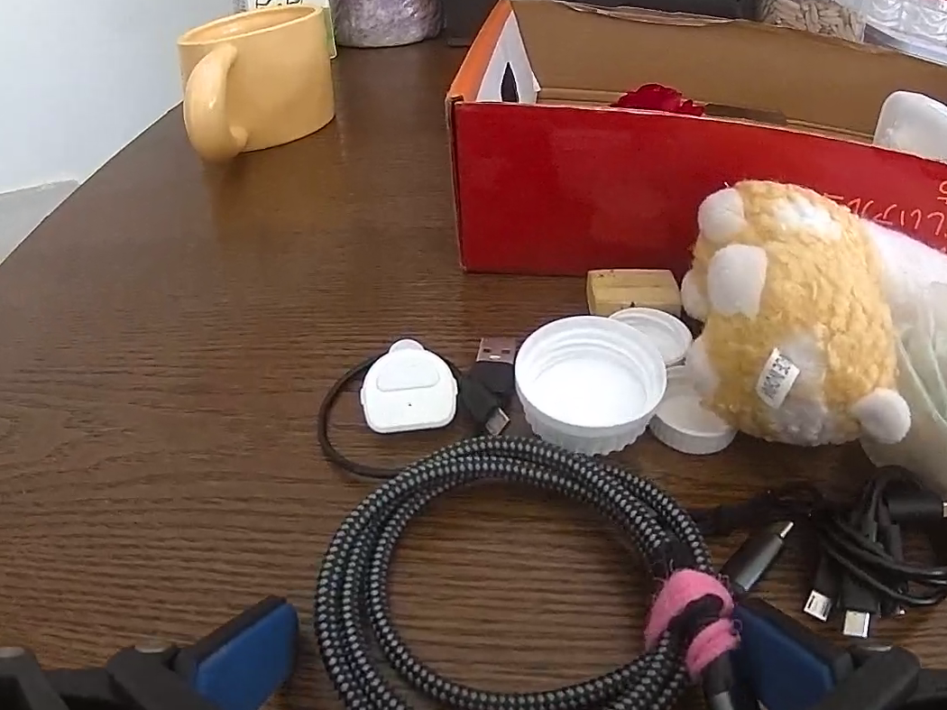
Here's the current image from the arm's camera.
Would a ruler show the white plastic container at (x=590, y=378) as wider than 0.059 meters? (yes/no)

No

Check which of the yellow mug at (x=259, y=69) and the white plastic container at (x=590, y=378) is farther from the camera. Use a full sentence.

Looking at the yellow mug at (x=259, y=69) and the white plastic container at (x=590, y=378), the one further back is the yellow mug.

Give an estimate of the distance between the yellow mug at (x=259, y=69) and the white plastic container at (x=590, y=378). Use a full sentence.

The straight-line distance between the yellow mug at (x=259, y=69) and the white plastic container at (x=590, y=378) is 29.4 centimeters.

